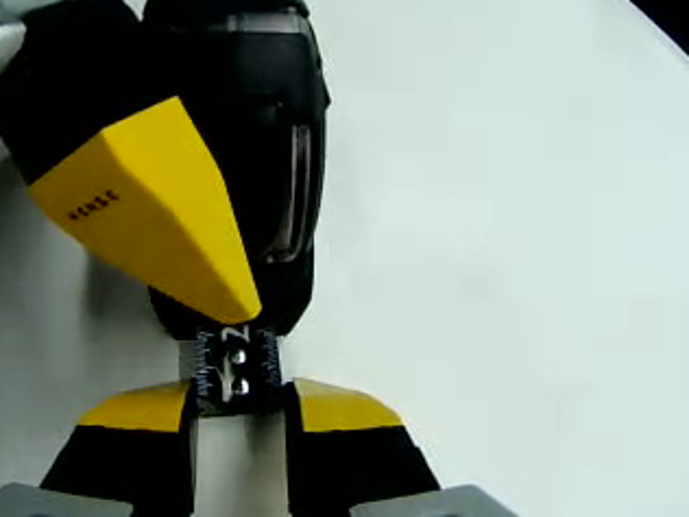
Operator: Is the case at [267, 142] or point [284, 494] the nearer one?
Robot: case at [267, 142]
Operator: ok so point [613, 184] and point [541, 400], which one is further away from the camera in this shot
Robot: point [613, 184]
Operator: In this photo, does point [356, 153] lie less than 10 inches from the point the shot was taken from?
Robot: Yes
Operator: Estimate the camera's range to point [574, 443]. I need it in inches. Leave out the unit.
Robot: 5.6
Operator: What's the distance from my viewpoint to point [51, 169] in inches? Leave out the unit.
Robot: 2.7
